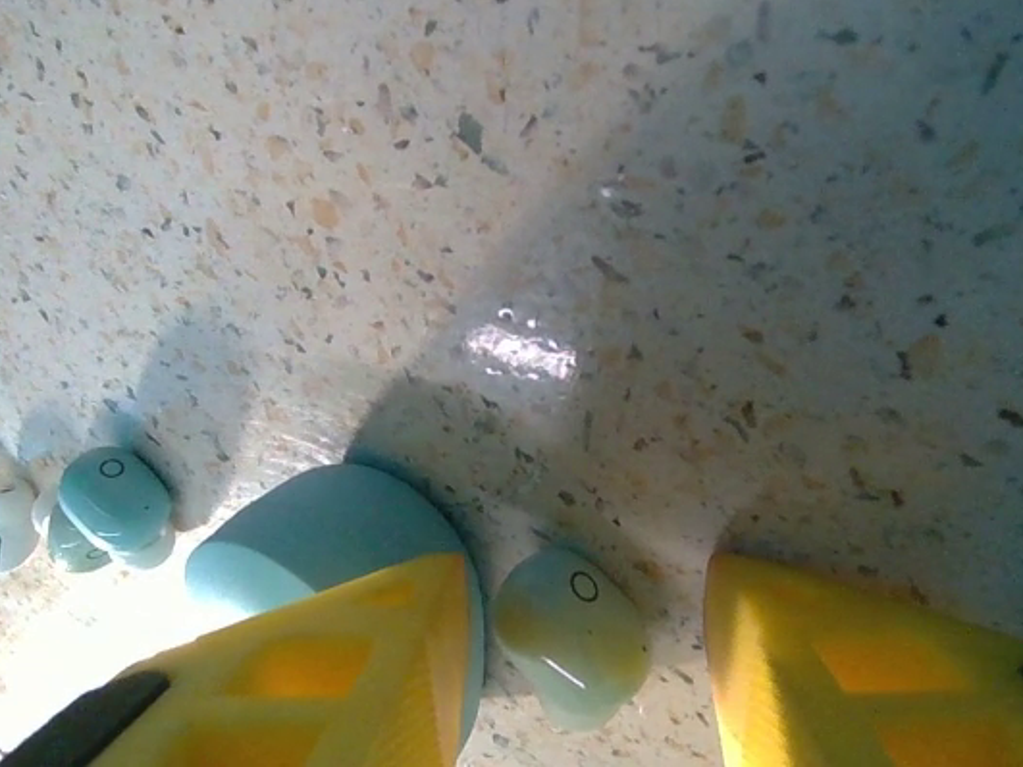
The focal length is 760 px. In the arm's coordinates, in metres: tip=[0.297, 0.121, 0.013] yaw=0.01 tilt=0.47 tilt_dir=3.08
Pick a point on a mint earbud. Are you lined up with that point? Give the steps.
Mint earbud: pixel (569, 636)
Spot straight below the gripper: (596, 577)
Gap right in the image: about -0.001 m
Gap up in the image: about -0.006 m
Image right, in the arm's axes = (cos(yaw), sin(yaw)) = (cos(0.01), sin(0.01)) = (1.000, 0.010)
Image up, in the arm's axes = (-sin(yaw), cos(yaw)) = (-0.010, 1.000)
Move = gap right * image right + gap up * image up = -0.001 * (1.000, 0.010) + (-0.006) * (-0.010, 1.000) = (-0.001, -0.006) m
Goal = tip + move = (0.297, 0.121) + (-0.001, -0.006) = (0.296, 0.115) m
Distance to move = sqrt((-0.001)^2 + (-0.006)^2) = 0.006 m
Lined up (within 0.02 m)? 0.006 < 0.02, so yes
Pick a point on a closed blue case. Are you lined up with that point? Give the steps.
Closed blue case: pixel (313, 546)
Spot straight below the gripper: (596, 577)
Gap right in the image: about -0.034 m
Gap up in the image: about 0.003 m
Image right, in the arm's axes = (cos(yaw), sin(yaw)) = (cos(0.01), sin(0.01)) = (1.000, 0.010)
Image up, in the arm's axes = (-sin(yaw), cos(yaw)) = (-0.010, 1.000)
Move = gap right * image right + gap up * image up = -0.034 * (1.000, 0.010) + 0.003 * (-0.010, 1.000) = (-0.034, 0.003) m
Goal = tip + move = (0.297, 0.121) + (-0.034, 0.003) = (0.263, 0.124) m
Distance to move = sqrt((-0.034)^2 + 0.003^2) = 0.034 m
Lined up (within 0.02 m)? 0.034 >= 0.02, so no
